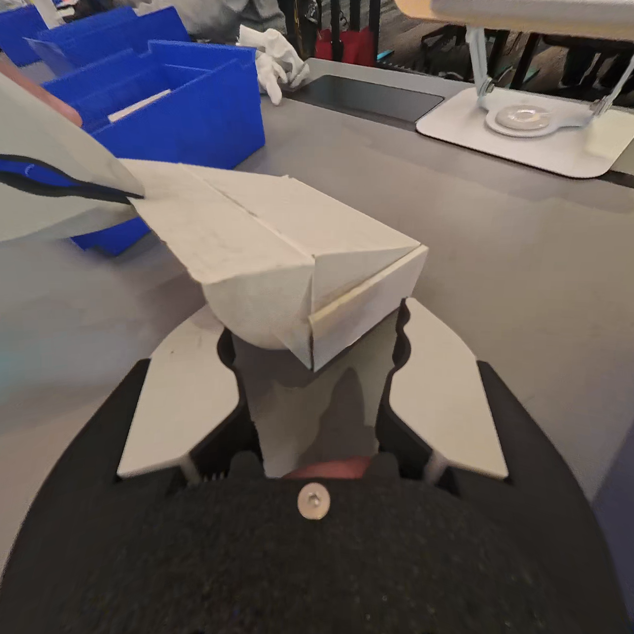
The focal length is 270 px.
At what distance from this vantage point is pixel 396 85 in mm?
464

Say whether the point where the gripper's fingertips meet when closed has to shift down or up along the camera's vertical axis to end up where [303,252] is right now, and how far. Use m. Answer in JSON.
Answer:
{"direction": "up", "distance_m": 0.018}

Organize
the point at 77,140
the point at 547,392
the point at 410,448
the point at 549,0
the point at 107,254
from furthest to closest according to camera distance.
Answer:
the point at 107,254
the point at 549,0
the point at 547,392
the point at 77,140
the point at 410,448

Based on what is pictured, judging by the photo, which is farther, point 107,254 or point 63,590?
point 107,254

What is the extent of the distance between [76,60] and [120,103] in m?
0.350

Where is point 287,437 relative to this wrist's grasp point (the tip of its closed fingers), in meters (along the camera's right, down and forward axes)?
(-0.019, 0.091, 0.035)

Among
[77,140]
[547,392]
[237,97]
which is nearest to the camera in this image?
[77,140]

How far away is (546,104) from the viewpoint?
0.362m

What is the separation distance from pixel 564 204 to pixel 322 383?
0.988 ft

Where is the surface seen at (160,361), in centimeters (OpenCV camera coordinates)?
(-5.0, 1.4, 8.6)

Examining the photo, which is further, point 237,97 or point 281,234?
point 237,97

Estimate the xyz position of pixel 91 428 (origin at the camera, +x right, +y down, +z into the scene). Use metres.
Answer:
(-0.056, 0.028, 0.065)

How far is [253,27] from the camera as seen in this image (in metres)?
0.916

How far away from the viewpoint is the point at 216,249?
9.7cm

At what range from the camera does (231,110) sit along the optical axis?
0.325 metres

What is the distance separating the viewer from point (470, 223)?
267 millimetres

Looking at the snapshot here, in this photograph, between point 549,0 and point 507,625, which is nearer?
point 507,625

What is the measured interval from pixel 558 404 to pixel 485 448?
16.2 centimetres

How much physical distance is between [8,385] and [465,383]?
33.8 cm

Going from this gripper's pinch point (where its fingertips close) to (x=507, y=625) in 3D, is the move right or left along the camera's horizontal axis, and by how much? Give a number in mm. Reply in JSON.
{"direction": "right", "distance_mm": 27}

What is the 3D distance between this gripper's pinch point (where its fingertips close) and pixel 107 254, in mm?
290

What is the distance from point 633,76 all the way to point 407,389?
2490mm

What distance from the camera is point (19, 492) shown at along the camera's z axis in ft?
0.584

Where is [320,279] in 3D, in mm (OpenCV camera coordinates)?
(1, -17, 121)

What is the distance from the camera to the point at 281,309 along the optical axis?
0.110 meters

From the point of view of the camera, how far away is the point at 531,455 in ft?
0.198

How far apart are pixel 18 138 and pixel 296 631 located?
150 mm
